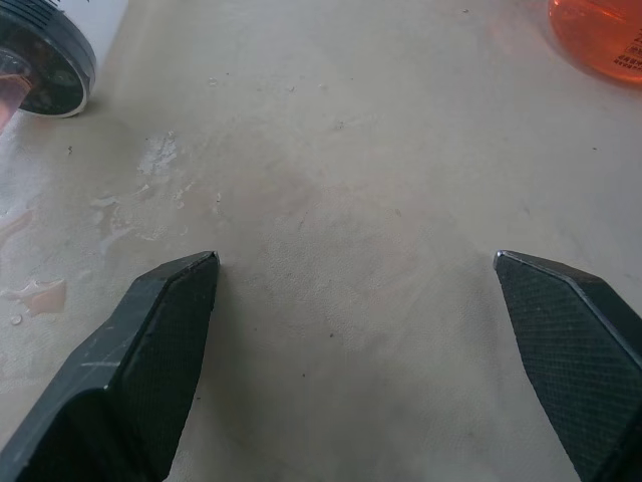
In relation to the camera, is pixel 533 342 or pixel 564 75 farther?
pixel 564 75

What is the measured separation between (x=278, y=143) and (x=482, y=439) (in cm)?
9.4

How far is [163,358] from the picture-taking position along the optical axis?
6.6 centimetres

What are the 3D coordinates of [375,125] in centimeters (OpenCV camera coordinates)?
(1.7, -3.6, 12.3)

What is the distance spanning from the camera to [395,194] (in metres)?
0.12

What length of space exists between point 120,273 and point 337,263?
0.184ft

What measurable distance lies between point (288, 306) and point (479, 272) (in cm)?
5.2

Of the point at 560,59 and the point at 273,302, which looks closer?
the point at 273,302

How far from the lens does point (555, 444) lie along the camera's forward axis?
8.7 cm

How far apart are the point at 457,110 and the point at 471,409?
0.293ft

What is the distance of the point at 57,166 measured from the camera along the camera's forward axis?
11.0 cm

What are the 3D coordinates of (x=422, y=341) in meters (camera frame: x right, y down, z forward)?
(0.025, 0.024, 0.097)

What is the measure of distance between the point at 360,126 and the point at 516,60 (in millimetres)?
65

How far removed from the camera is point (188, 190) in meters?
0.11

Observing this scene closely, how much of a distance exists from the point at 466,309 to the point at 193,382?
6.8 cm

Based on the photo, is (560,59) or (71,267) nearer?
(71,267)

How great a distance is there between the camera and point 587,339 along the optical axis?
67 mm

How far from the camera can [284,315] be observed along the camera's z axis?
0.10 m

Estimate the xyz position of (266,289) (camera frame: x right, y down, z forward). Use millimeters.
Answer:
(-14, 12, 101)

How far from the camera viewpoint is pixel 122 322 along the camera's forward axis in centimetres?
6.5

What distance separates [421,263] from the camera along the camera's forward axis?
107 mm
